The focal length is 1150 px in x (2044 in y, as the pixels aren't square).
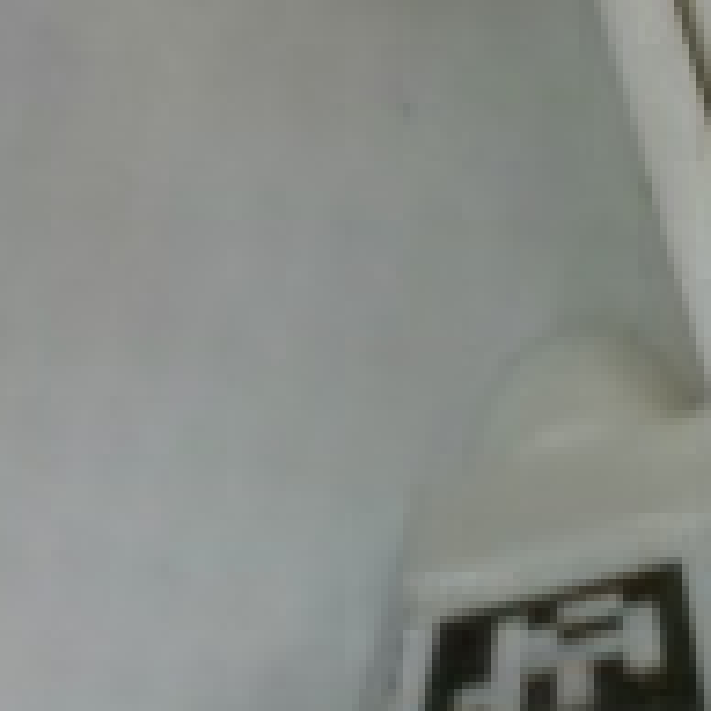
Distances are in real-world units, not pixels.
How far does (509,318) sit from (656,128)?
0.109 ft

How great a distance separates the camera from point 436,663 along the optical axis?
0.284ft

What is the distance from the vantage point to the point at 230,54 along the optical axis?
0.138 metres

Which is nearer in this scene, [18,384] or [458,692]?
[458,692]

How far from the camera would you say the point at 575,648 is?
83 mm

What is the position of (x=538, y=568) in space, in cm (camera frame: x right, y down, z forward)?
(1.5, 1.0, 9.4)

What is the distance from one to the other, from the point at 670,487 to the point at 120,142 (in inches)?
2.81

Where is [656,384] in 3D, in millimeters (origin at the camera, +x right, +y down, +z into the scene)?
(34, 2, 129)

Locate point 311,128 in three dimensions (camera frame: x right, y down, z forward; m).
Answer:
(-0.005, -0.015, 0.137)

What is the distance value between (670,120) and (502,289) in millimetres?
34

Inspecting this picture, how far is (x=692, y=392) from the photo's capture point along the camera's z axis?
0.427 feet

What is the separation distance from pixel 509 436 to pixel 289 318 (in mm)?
28

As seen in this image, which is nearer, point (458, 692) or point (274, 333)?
point (458, 692)

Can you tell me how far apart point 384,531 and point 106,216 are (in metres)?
0.039

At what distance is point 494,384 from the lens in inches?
5.33

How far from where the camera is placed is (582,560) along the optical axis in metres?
0.094

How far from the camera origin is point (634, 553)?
0.304 ft

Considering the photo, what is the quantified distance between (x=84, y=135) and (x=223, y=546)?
0.032 meters

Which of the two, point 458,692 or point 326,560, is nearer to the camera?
point 458,692

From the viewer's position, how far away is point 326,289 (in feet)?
0.455

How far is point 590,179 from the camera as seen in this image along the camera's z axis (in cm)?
13.0
